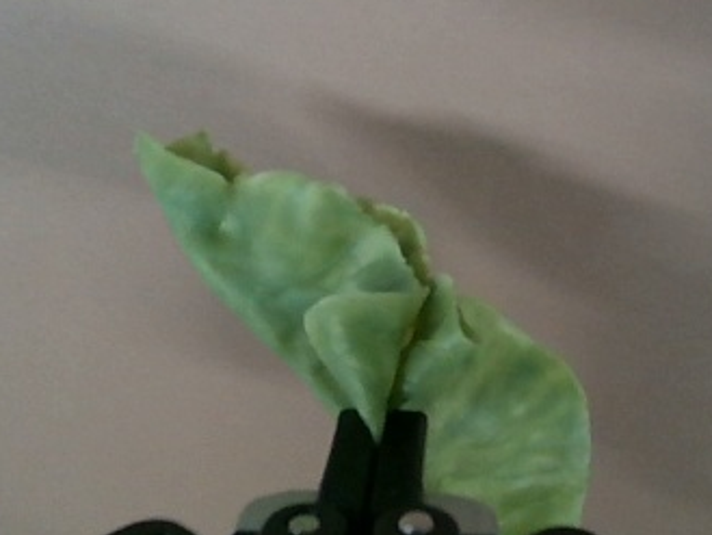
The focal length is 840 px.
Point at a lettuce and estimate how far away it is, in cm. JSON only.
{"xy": [323, 267], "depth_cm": 15.8}
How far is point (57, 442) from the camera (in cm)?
32.2
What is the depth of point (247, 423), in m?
0.306
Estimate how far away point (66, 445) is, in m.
0.321
